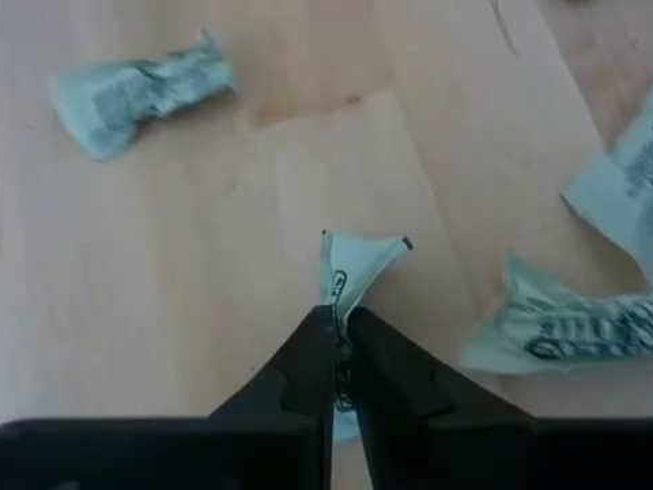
### Do you think the spot at pixel column 374, row 374 or the crumpled packet at column 339, row 312 is closer to the camera?
the spot at pixel column 374, row 374

### What's the camera's distance to the spot at pixel column 188, row 241?
12.4 centimeters

### the depth at the spot at pixel column 570, row 72?
12.3 centimeters

### Compute the depth of the spot at pixel column 153, row 127 in camera coordinates.
13.3 centimeters

### In this picture, how far from the camera is the spot at pixel column 317, row 199?
12.3 centimeters

### If I'm looking through this camera, how far away is the spot at pixel column 621, row 131?
11.9 centimeters

### How far does the camera sit from the spot at pixel column 312, row 36?
13.4 centimeters

